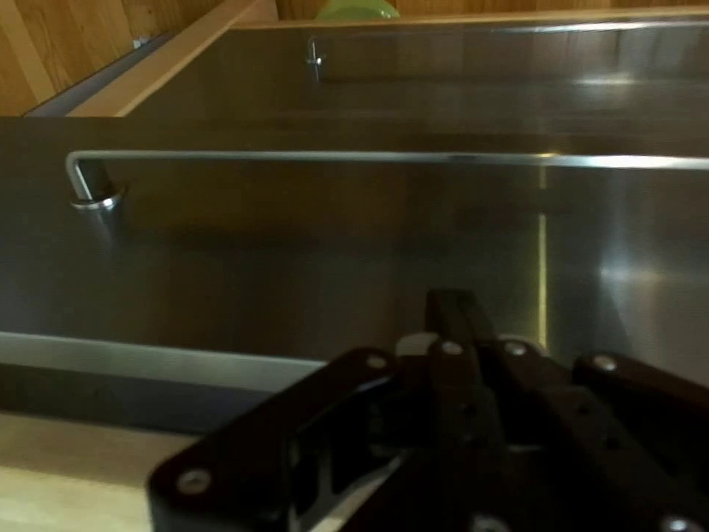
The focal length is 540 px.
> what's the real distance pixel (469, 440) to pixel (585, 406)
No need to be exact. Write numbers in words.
one inch
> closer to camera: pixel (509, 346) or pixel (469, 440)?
pixel (469, 440)
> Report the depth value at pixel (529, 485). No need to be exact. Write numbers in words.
three inches
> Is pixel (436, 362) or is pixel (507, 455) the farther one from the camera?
pixel (436, 362)
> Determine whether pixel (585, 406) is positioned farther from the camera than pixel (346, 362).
no
